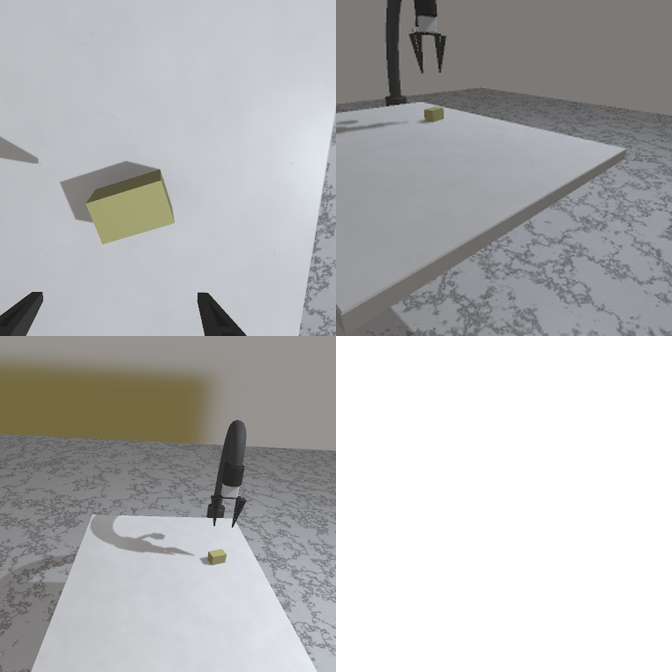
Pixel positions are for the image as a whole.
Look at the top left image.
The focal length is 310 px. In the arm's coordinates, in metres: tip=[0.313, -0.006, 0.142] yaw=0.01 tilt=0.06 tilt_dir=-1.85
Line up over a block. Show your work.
Block: at (130, 207)
Spot straight below the gripper: (136, 206)
Error right in the picture ≈ -0.005 m
Error up in the picture ≈ -0.001 m
Picture right, in the arm's axes = (cos(yaw), sin(yaw)) = (cos(0.01), sin(0.01)) = (1.000, 0.010)
Picture up, in the arm's axes = (-sin(yaw), cos(yaw)) = (-0.010, 1.000)
Move = error right * picture right + error up * picture up = -0.005 * (1.000, 0.010) + (-0.001) * (-0.010, 1.000) = (-0.005, -0.001) m
New position = tip + move = (0.313, -0.006) + (-0.005, -0.001) = (0.308, -0.007) m
Length of the move = sqrt((-0.005)^2 + (-0.001)^2) = 0.005 m
Already lined up (within 0.02 m)? 0.005 < 0.02, so yes
